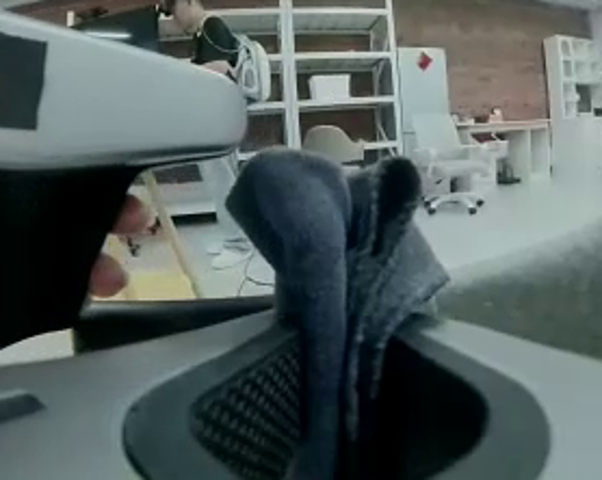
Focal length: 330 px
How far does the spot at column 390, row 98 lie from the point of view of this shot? 105 in.
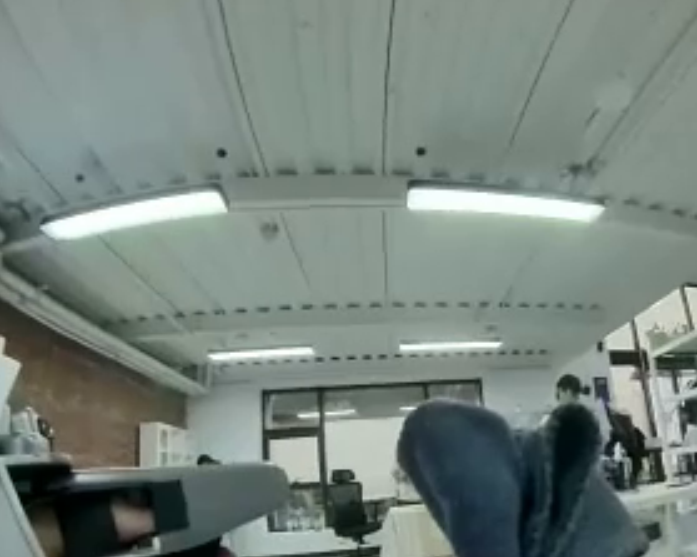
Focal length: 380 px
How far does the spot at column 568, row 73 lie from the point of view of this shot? 67 in.
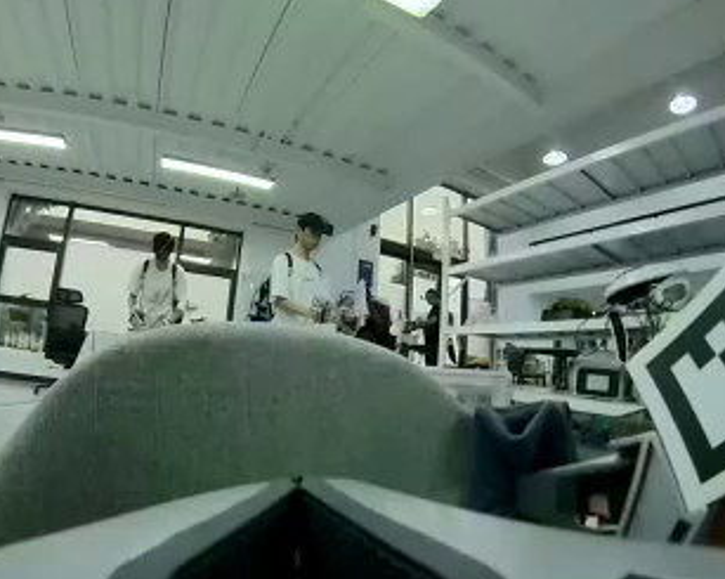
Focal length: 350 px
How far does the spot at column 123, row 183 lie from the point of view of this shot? 160 in.
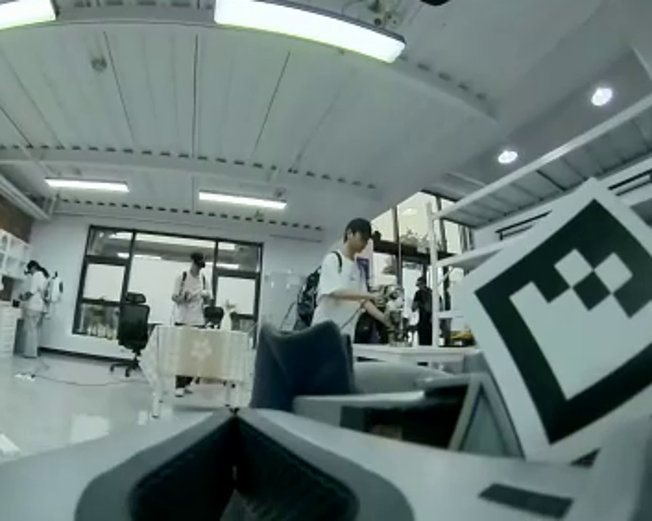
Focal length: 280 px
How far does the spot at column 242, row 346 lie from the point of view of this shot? 87 in.
